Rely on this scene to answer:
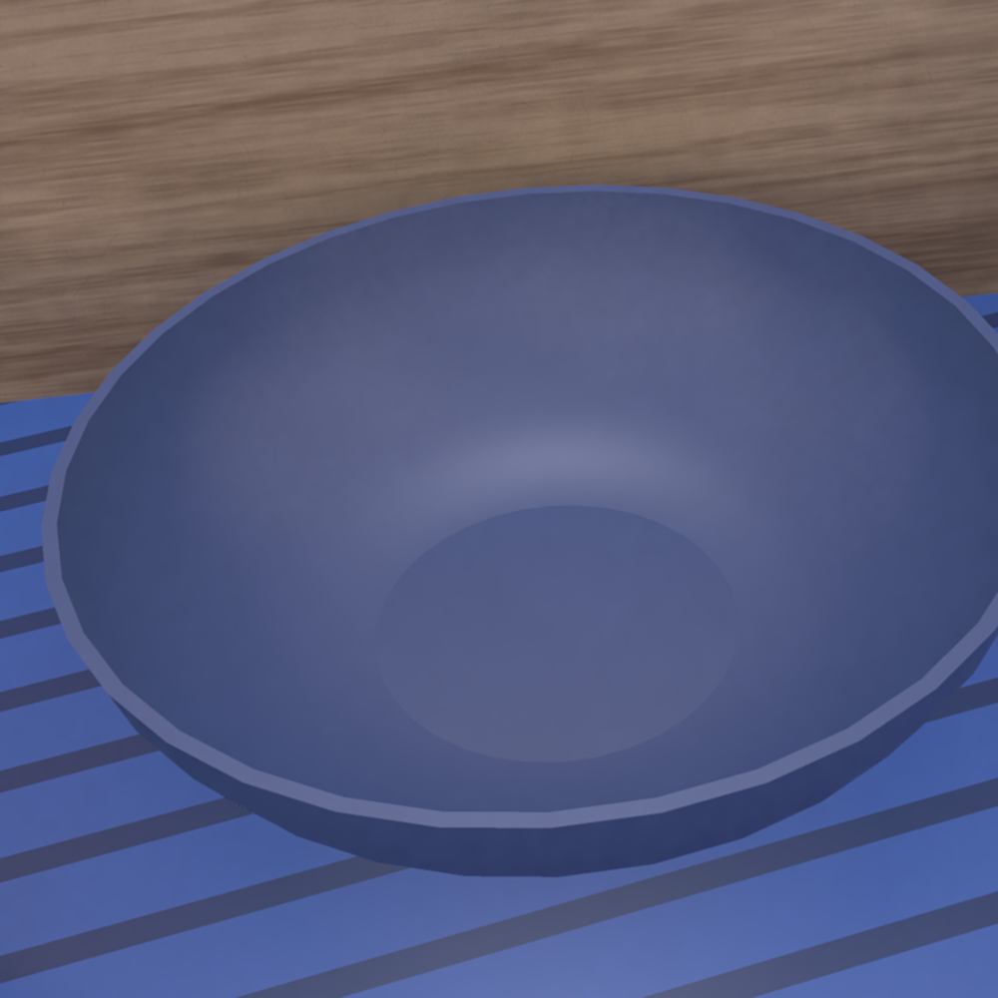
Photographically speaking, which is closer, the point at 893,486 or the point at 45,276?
the point at 893,486

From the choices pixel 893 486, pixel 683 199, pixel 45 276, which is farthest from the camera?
pixel 45 276

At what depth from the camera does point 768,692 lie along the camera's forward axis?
13.11 inches

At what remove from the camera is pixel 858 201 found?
1.386 ft

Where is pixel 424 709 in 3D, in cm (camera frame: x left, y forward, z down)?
(1.6, 34.1, 4.4)

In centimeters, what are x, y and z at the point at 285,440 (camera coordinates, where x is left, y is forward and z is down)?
(5.0, 38.5, -1.4)

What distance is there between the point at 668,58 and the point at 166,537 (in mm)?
166

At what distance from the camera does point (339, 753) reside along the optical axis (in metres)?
0.33

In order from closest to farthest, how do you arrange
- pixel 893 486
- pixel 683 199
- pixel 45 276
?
pixel 893 486
pixel 683 199
pixel 45 276

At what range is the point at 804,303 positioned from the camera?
0.38 meters

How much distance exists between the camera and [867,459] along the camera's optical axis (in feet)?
1.19

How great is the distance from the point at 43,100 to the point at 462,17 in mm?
103

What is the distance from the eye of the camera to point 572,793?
0.32 meters

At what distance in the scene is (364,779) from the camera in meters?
0.32

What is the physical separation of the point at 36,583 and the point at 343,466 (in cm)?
7.8

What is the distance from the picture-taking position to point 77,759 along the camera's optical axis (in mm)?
345

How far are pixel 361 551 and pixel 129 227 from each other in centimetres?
10.9

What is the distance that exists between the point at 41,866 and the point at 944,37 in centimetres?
28.0

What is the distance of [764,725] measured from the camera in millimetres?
326

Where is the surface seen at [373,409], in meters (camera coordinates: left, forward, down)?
(0.030, 0.396, -0.022)

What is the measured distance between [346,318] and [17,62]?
98 mm

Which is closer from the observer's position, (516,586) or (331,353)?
(516,586)
